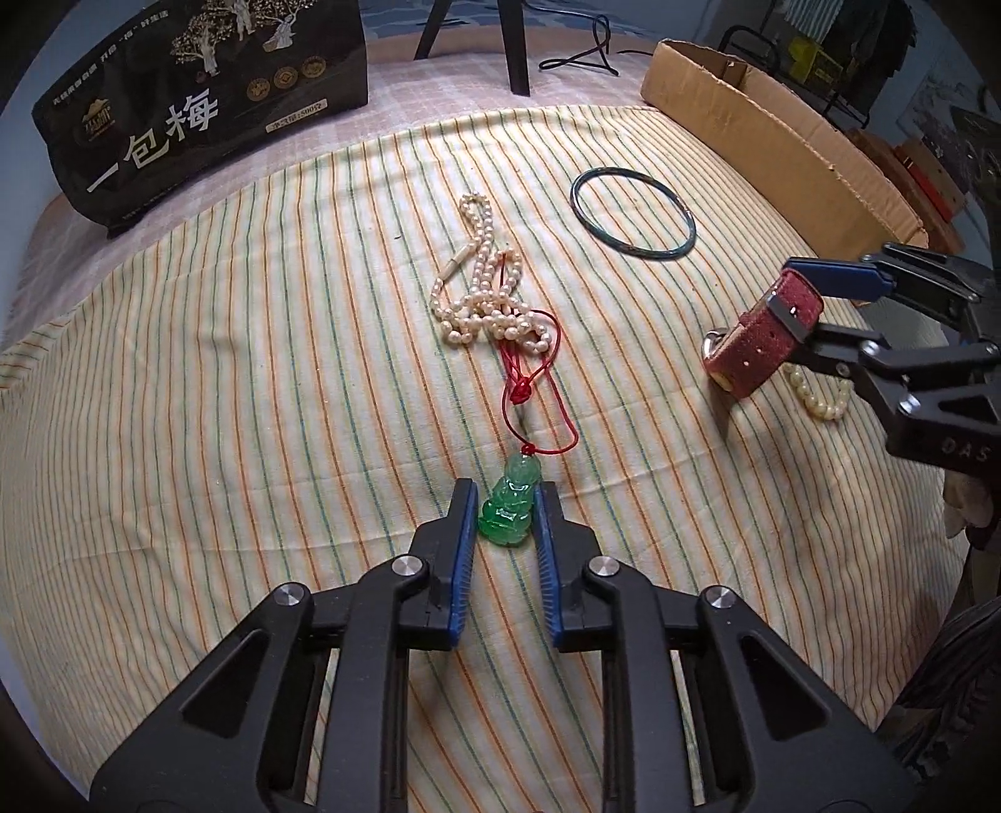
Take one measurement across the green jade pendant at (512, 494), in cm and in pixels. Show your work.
Real span ≈ 3.0 cm
Edge pixels: (496, 544), (526, 455)
Apparent span = √((526 − 496)² + (544 − 455)²) = 94 px
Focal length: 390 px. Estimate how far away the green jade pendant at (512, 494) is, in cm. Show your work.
Distance = focal length × real span / apparent span = 390 × 3.0 / 94 = 12.4 cm
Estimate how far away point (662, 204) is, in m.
0.183
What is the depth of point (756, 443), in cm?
13.6
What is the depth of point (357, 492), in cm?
11.7
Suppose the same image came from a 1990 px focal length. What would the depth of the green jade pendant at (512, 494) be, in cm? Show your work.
Distance = focal length × real span / apparent span = 1990 × 3.0 / 94 = 63.5 cm
